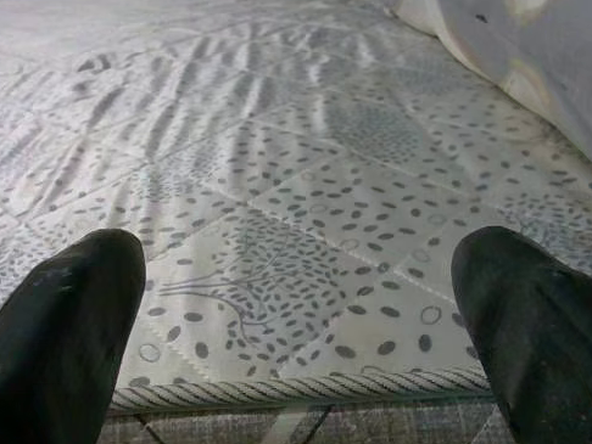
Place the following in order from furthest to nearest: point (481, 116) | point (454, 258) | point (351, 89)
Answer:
point (351, 89) > point (481, 116) > point (454, 258)

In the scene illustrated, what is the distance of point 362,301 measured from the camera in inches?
8.97

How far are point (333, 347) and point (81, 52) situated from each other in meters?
0.617

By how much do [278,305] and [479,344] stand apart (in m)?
0.143

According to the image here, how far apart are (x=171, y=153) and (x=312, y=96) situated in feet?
0.490

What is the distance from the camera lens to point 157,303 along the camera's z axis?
9.28 inches

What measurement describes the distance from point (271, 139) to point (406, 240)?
158mm

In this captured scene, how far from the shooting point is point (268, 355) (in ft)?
0.677

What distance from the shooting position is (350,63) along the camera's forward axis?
52.7 centimetres

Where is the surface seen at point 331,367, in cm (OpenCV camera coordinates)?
(1.4, 5.9, 20.0)

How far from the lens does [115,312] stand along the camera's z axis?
8.6 cm

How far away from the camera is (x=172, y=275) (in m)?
0.251

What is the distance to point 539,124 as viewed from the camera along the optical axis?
37.9 centimetres

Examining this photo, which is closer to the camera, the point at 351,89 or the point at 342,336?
the point at 342,336

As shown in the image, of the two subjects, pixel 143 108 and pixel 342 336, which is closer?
pixel 342 336

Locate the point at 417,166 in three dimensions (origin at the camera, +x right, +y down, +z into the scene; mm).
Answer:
(81, -37, 339)

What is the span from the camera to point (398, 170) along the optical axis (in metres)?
0.333

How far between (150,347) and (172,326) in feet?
0.045

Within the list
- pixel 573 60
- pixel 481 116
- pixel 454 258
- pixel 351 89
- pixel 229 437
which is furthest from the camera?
pixel 351 89

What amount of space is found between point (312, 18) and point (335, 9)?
0.058 metres

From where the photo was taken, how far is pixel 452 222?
0.281 metres

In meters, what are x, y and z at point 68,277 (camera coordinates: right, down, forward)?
(-0.034, 0.008, 0.072)

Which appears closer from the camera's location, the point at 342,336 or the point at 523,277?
the point at 523,277
